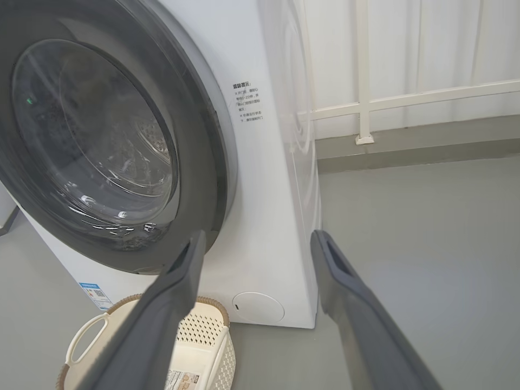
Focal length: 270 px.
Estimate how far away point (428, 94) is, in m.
0.877
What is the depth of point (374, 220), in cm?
77.7
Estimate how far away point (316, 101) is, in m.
0.944
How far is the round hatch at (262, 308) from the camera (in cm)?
52.3
